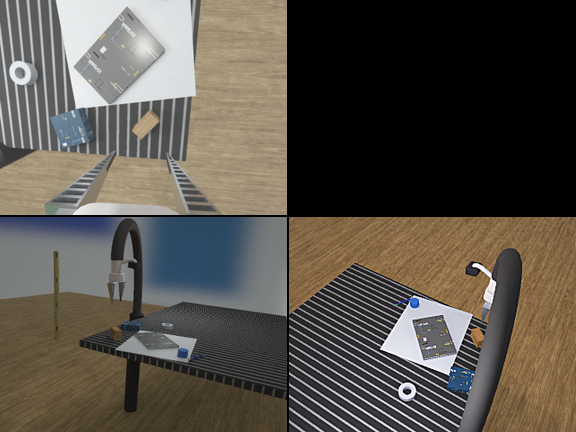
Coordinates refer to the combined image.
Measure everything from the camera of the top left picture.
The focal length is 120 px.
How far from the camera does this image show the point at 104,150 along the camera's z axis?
1.142ft

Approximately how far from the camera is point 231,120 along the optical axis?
0.95m

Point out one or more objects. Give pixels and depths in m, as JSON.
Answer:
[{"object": "book", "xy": [119, 56], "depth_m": 0.297}, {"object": "block", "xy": [145, 124], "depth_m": 0.279}, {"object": "box", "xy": [72, 127], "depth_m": 0.316}]

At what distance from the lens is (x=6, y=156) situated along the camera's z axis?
364 mm

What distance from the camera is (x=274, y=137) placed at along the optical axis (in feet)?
3.08

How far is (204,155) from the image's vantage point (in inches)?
39.49

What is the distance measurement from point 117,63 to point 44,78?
217 mm

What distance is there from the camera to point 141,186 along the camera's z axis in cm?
109.1

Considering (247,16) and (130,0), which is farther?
(247,16)

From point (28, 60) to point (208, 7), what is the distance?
3.682ft

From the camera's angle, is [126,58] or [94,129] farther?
[94,129]

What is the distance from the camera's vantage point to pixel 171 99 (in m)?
0.31

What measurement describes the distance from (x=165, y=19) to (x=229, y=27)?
0.90 m

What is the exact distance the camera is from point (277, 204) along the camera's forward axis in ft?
3.32

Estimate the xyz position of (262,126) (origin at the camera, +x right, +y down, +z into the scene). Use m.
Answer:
(0.948, 0.155, 0.935)

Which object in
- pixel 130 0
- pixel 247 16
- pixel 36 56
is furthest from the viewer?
pixel 247 16

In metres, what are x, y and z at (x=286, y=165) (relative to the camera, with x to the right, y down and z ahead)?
(1.168, 0.471, 0.960)
